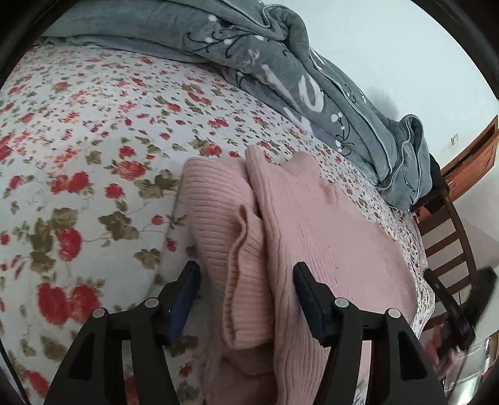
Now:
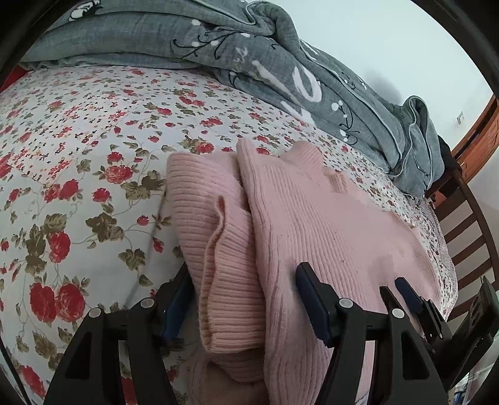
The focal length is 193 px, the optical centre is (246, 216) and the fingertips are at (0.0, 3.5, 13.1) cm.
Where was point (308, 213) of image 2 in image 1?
[308, 223]
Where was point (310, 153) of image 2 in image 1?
[309, 164]
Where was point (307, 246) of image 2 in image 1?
[307, 255]
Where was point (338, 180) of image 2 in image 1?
[331, 191]
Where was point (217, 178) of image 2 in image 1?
[235, 187]
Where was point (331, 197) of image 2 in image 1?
[326, 209]
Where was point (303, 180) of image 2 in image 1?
[303, 191]
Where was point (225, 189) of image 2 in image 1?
[243, 198]
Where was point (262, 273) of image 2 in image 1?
[272, 277]
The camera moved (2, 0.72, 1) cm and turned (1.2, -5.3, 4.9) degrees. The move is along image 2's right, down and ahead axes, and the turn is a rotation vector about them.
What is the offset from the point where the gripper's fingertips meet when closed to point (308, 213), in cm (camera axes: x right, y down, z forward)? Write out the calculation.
In image 1: (308, 223)
Lens distortion: small
Without the rotation = (308, 223) rotated by (-1.2, 5.3, -4.9) degrees = (329, 221)
Parallax in x = 329 - 308 = 21 px
Pixels from centre = 329 - 246 = 83 px
Depth = (focal length * move right - pixels from centre * move ahead) / parallax = (193 * 2 - 83 * 1) / 21 = (386 - 83) / 21 = 303 / 21 = 14.4 cm
Right of the camera ≈ 4.8 cm
Down from the camera ≈ -0.2 cm
Offset = (right, down, depth) - fingertips = (4.8, -0.2, 14.4) - (0.0, 3.5, 13.1) = (4.8, -3.7, 1.3) cm
Between the fingers? no
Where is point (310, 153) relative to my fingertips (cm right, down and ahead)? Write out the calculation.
In image 1: (309, 164)
Lens distortion: small
Without the rotation = (309, 164) rotated by (-1.2, 5.3, -4.9) degrees = (324, 161)
Parallax in x = 324 - 310 = 14 px
Pixels from centre = 324 - 246 = 78 px
Depth = (focal length * move right - pixels from centre * move ahead) / parallax = (193 * 2 - 78 * 1) / 14 = (386 - 78) / 14 = 308 / 14 = 22.0 cm
Right of the camera ≈ 8.0 cm
Down from the camera ≈ -7.8 cm
Offset = (right, down, depth) - fingertips = (8.0, -7.8, 22.0) - (0.0, 3.5, 13.1) = (8.0, -11.3, 8.9) cm
Between the fingers? no
